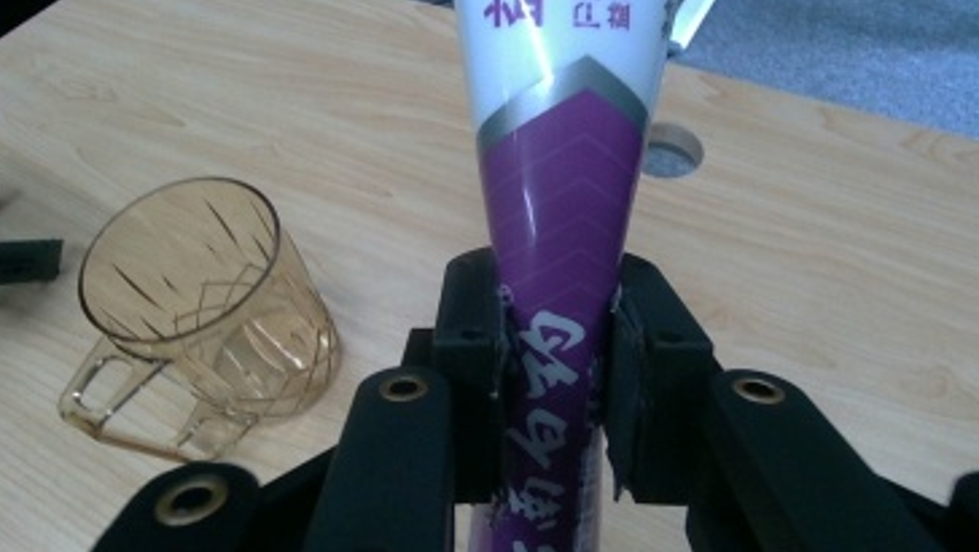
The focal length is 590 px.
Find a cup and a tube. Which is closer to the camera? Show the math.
Cup: at (213, 356), depth ≈ 21.9 cm
Tube: at (566, 12), depth ≈ 7.5 cm
Depths: 7.5 < 21.9
Closer: tube
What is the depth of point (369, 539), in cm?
5.0
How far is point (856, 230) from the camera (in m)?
0.331
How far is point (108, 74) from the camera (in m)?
0.467
